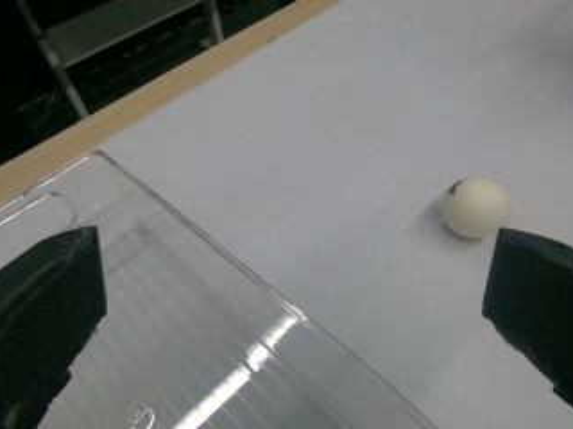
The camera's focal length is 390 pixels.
### Estimate the distance from the camera to the tray at (176, 295). Report lengths in inches. Use a full sentence.
The camera depth at the tray at (176, 295) is 10.2 in.

### Estimate the distance from the camera to the ball at (475, 208). Report lengths in inches. Use a full sentence.
The camera depth at the ball at (475, 208) is 9.6 in.

### Estimate the distance from the camera to the surface at (262, 328). Report lengths in inches. Use a full sentence.
The camera depth at the surface at (262, 328) is 9.4 in.

### Estimate the distance from the camera to the surface at (348, 100). Report lengths in inches. Use a full sentence.
The camera depth at the surface at (348, 100) is 15.4 in.

